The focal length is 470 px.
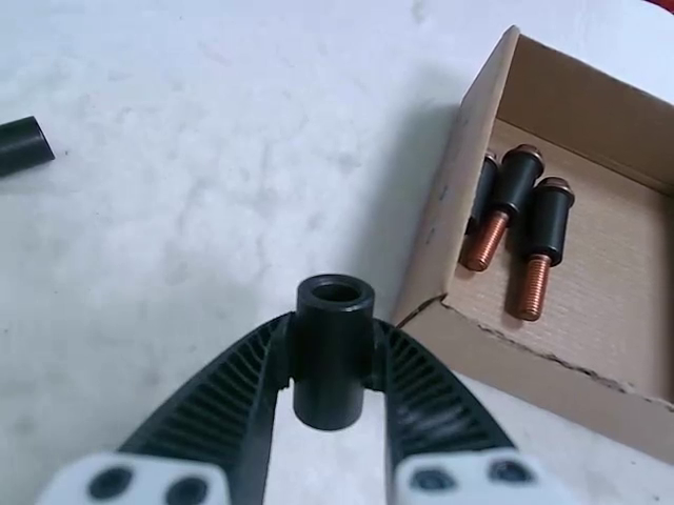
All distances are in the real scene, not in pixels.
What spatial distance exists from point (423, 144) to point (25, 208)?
0.582ft

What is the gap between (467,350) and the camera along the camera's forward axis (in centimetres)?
16.8

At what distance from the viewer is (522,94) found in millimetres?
242

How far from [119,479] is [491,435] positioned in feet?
0.204

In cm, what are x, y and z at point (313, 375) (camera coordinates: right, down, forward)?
(-0.9, 3.1, 12.0)

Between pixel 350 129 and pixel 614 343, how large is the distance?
0.516 ft

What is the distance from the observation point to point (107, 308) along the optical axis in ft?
0.564

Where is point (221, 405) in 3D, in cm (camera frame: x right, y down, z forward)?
(-2.4, 3.0, 9.2)

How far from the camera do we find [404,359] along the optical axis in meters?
0.110

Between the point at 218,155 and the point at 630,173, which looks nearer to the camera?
the point at 218,155

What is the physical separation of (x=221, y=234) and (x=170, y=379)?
0.060m

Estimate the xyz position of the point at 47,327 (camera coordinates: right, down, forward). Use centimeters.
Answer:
(-10.3, 2.6, 16.4)

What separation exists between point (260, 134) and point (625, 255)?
187 millimetres

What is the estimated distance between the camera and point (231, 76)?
0.769 ft

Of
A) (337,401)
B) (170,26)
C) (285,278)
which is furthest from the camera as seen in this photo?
(170,26)

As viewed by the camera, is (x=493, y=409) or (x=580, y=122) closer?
(x=493, y=409)

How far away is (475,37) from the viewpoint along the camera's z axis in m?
0.292

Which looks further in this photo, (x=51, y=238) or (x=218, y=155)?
(x=218, y=155)

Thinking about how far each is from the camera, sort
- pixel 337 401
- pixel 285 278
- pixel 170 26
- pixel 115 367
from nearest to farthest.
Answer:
pixel 337 401, pixel 115 367, pixel 285 278, pixel 170 26

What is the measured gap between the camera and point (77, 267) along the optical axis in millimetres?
176

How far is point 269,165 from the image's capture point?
216mm

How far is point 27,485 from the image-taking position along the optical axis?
5.59 inches

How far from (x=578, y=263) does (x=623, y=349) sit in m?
0.043
